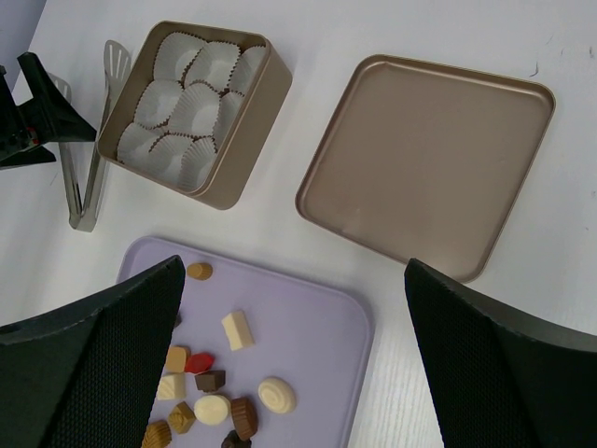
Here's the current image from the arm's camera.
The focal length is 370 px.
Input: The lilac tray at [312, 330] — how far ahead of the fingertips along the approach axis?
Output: approx. 61 mm
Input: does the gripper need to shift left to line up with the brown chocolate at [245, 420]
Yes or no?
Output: yes
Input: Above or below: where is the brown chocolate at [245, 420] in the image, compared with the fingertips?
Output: below
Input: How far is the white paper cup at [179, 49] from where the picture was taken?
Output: approx. 460 mm
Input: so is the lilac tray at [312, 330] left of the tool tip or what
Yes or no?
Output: no
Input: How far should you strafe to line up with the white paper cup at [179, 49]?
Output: left by 152 mm
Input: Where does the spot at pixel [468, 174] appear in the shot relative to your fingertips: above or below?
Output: above
